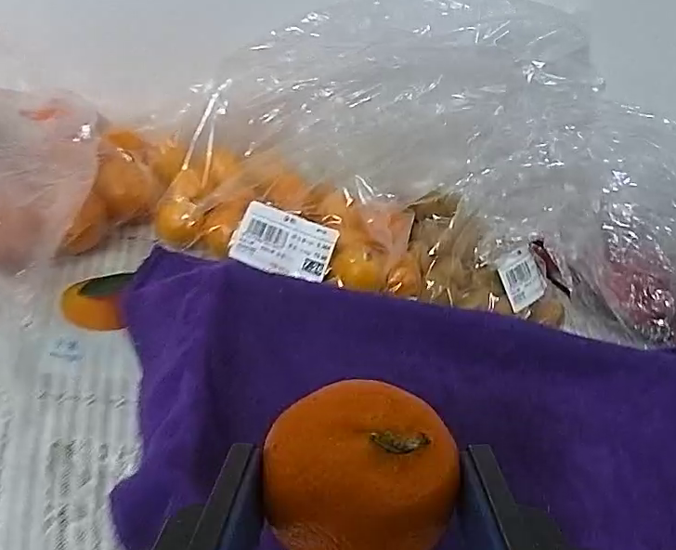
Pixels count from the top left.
What's the depth to the purple towel at <462, 412>?
Answer:
~12.1 inches.
How far is the mandarin at <359, 473> from me, looking through this camera?
Answer:
~4.1 inches.
How far does the camera sit from the spot at pixel <93, 168>?
Answer:
~11.7 inches.
i need the depth for the spot at pixel <133, 497>
Answer:
~7.7 inches.
